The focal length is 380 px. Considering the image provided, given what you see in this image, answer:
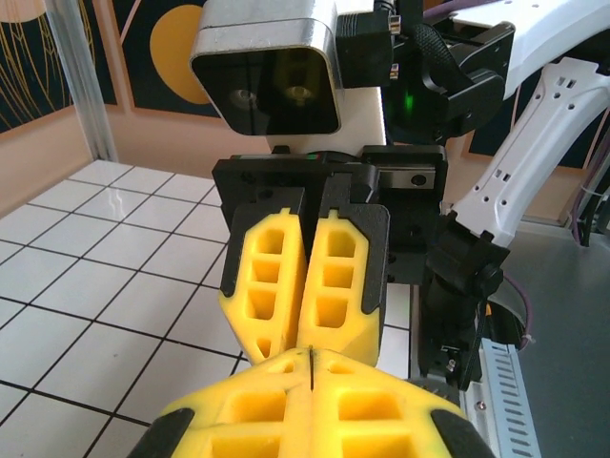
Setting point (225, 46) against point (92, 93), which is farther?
point (92, 93)

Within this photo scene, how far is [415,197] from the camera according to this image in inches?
6.44

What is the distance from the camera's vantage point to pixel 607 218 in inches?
26.17

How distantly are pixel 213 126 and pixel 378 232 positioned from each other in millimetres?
741

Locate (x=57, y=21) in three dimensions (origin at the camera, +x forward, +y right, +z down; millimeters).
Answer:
(724, -476, -406)

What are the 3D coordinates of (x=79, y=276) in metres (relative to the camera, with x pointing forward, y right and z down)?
(0.545, -0.326, 0.066)

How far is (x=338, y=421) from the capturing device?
0.202 feet

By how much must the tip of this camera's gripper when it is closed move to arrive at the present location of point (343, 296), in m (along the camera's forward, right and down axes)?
(0.031, 0.012, -0.013)

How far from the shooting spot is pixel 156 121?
831mm

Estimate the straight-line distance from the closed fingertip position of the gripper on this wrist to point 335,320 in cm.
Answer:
3.7

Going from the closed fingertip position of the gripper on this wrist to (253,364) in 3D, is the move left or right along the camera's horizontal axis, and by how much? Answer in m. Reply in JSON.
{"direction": "left", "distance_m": 0.018}

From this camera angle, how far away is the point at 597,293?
0.568 metres

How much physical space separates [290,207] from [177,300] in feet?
1.386

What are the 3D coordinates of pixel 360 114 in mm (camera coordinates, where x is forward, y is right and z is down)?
(146, 22, -45)

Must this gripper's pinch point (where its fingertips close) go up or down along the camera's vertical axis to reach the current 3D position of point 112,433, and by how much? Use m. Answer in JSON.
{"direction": "down", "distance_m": 0.168}

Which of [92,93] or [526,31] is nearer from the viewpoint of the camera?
[526,31]

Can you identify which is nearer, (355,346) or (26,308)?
(355,346)

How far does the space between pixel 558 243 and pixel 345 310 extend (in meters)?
0.698

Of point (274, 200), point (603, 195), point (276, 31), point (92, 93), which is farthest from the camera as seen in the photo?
point (92, 93)

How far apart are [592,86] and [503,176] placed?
0.354 ft

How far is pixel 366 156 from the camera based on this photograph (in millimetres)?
160

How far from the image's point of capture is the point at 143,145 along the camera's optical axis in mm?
873

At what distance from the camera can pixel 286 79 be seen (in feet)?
0.364

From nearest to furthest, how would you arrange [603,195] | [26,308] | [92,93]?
[26,308]
[603,195]
[92,93]

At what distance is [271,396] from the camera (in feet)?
0.235

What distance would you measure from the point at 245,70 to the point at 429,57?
14.7 centimetres

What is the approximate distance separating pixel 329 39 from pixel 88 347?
0.478 meters
